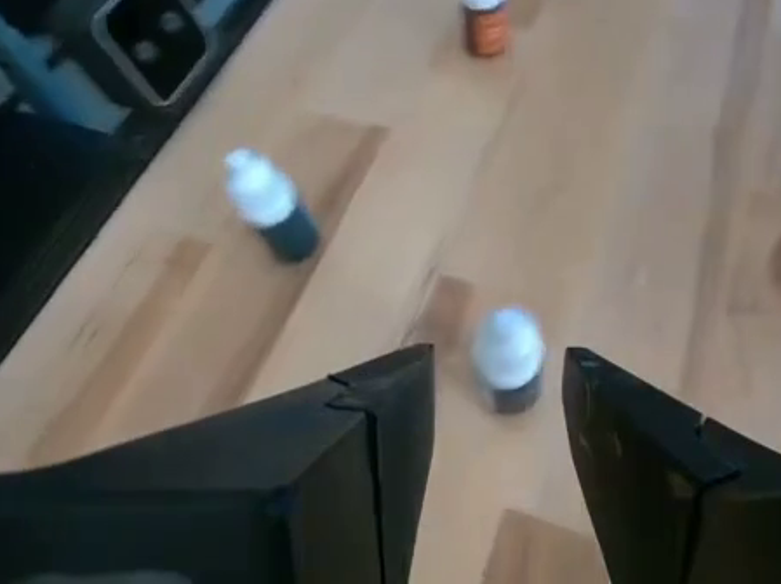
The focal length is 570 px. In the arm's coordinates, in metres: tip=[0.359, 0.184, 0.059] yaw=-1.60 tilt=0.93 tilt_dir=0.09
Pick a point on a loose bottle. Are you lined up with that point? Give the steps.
Loose bottle: pixel (507, 357)
Where the gripper would land if it went straight down: (525, 456)
Gap right in the picture ≈ -0.001 m
Gap up in the picture ≈ 0.014 m
Picture right, in the arm's axes = (cos(yaw), sin(yaw)) = (cos(-1.60), sin(-1.60)) = (-0.029, -1.000)
Picture up, in the arm's axes = (-sin(yaw), cos(yaw)) = (1.000, -0.029)
Move = gap right · picture right + gap up · picture up = -0.001 · (-0.029, -1.000) + 0.014 · (1.000, -0.029) = (0.014, 0.001) m
New position = tip + move = (0.359, 0.184) + (0.014, 0.001) = (0.373, 0.185) m
Distance to move = √(0.014² + 0.001²) = 0.014 m
Lined up (within 0.02 m)? 0.014 < 0.02, so yes
